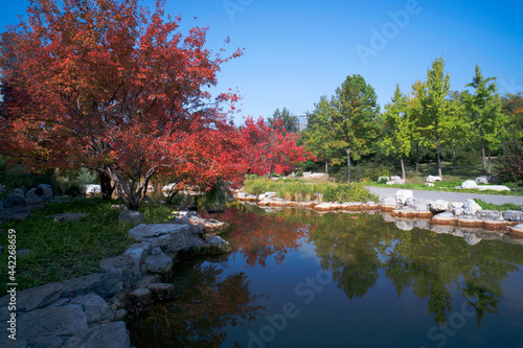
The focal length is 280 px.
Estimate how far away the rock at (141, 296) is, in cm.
415.6
